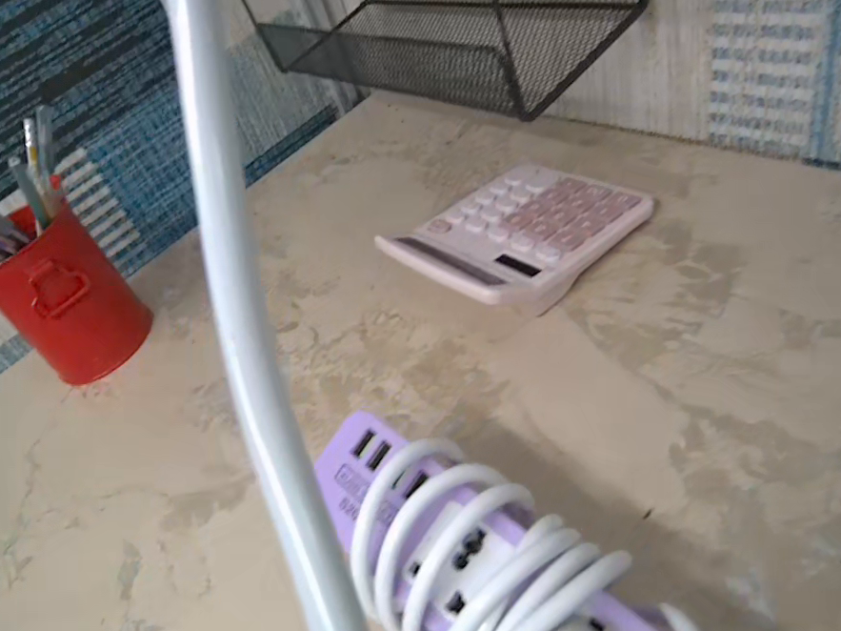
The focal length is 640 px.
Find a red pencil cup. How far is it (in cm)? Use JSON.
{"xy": [55, 288], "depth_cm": 48.9}
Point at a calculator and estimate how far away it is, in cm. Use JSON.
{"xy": [531, 229], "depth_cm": 41.2}
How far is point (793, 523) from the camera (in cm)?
26.1
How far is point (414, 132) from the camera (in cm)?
62.2
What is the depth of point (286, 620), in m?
0.319
